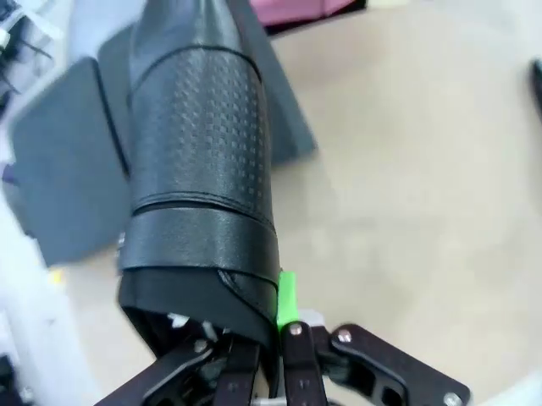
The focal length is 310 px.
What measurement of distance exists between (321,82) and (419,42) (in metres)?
0.171

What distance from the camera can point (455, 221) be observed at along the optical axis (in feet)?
1.116

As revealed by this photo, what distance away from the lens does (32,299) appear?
4.989 ft

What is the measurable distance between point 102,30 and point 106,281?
7.015 ft

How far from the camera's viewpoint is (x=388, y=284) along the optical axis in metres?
0.346

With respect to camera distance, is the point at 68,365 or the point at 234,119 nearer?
the point at 234,119

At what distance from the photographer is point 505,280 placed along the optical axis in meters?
0.315

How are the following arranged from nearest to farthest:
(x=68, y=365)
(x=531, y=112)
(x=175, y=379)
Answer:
1. (x=175, y=379)
2. (x=531, y=112)
3. (x=68, y=365)

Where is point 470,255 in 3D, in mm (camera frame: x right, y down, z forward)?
(247, 60, 330)

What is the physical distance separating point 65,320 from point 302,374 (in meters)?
1.935

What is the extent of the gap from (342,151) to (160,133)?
0.982ft

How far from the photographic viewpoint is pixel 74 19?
1809mm

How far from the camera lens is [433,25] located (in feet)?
1.234

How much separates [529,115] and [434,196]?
0.223 m

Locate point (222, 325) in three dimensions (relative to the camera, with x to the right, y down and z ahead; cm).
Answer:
(-1.7, 3.8, 9.5)

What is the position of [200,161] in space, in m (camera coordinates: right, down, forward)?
(-0.027, -0.017, 0.109)

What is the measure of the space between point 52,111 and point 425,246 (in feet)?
1.753

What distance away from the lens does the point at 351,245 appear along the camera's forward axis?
36.1cm

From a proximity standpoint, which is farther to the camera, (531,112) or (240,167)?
(531,112)

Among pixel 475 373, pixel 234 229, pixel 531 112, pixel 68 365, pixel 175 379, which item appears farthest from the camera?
pixel 68 365

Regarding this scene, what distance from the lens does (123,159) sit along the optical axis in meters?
0.346

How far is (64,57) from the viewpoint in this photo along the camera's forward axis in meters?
1.729
